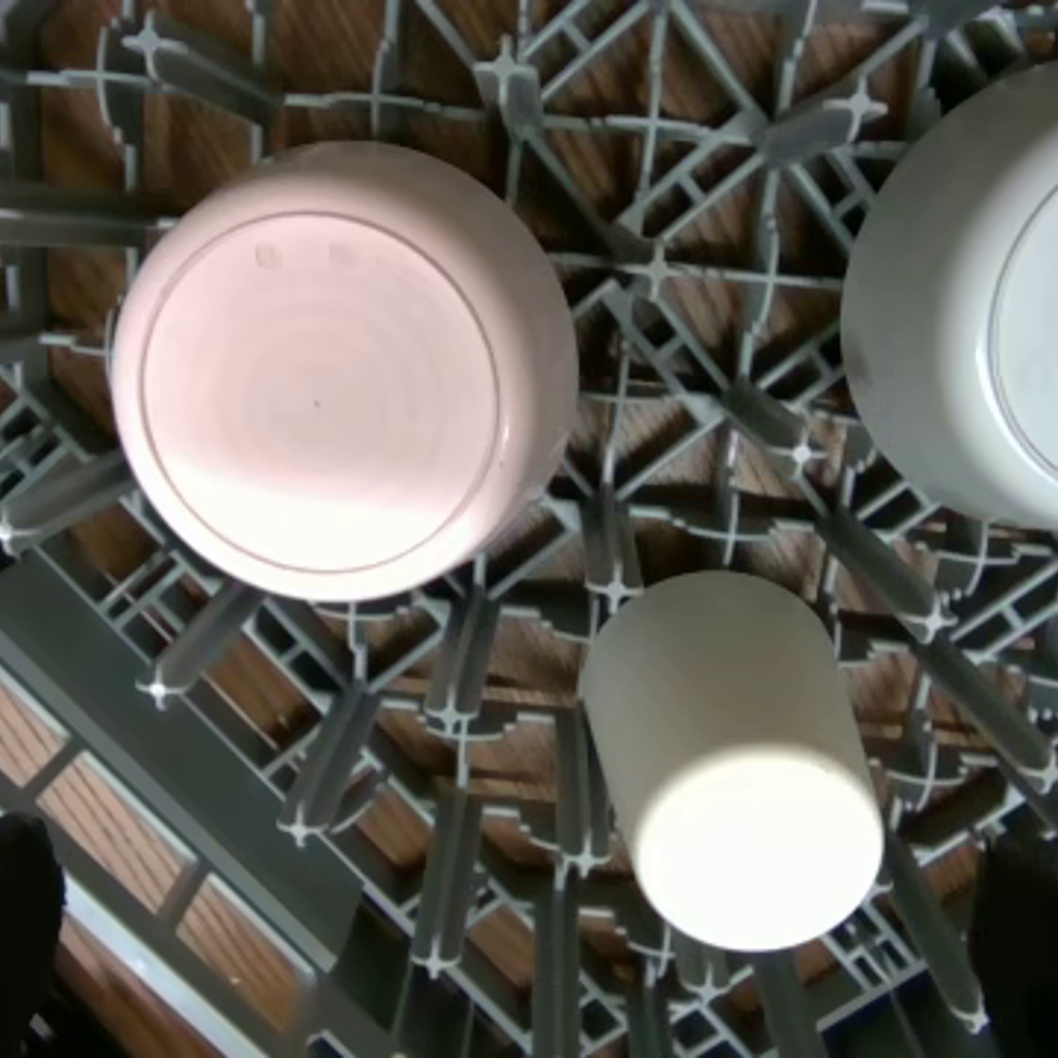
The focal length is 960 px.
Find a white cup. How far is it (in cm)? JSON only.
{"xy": [724, 721], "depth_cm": 21.7}
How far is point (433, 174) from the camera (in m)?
0.225
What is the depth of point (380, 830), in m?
0.349
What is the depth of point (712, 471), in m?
0.304
